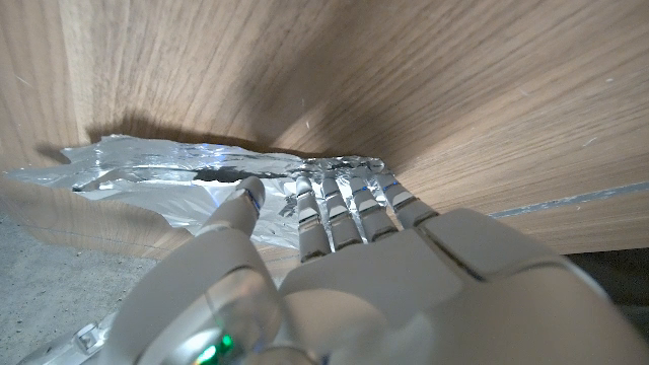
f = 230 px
- How much distance separates the camera from the surface at (x=61, y=55)?
A. 8.7 centimetres
B. 12.8 centimetres
- B
- What is the distance between the camera and the surface at (x=77, y=66)?
A. 13.4 centimetres
B. 8.0 centimetres
C. 4.8 centimetres
D. 2.9 centimetres
- A
- The surface at (x=489, y=124) is less than 8 centimetres from camera, true?
A. Yes
B. No
- B
- Which lies at the greater depth: the surface at (x=450, y=125) or the surface at (x=274, y=79)?
A. the surface at (x=274, y=79)
B. the surface at (x=450, y=125)
- B
- Estimate the distance from the camera to the surface at (x=236, y=58).
A. 12.2 centimetres
B. 47.1 centimetres
C. 30.0 centimetres
D. 19.1 centimetres
- A
